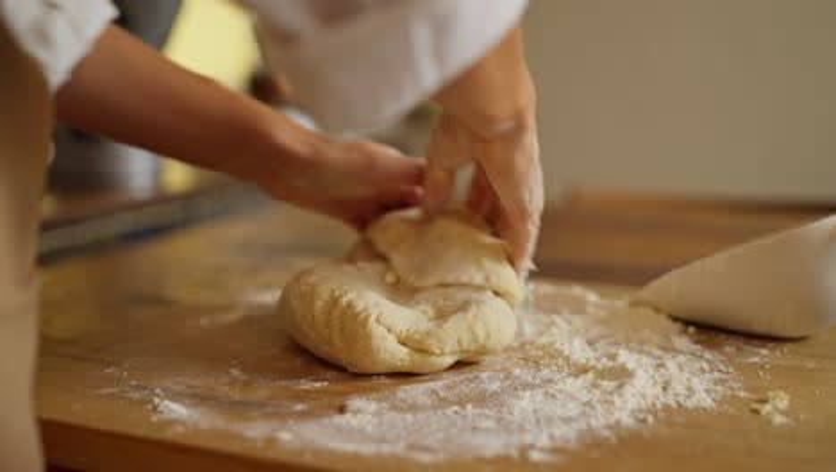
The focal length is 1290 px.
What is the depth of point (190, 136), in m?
1.02
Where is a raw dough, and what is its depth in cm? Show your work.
Pixel: (408, 297)
Opposite edges: (284, 319), (517, 278)
Size in the image = sqrt((517 - 284)^2 + (319 - 278)^2) = 237 px
Real size ≈ 18.0 cm
Depth = focal length * real size / size in the image = 1290 * 18.0 / 237 = 98.0 cm
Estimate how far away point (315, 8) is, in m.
0.72
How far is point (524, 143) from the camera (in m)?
0.90
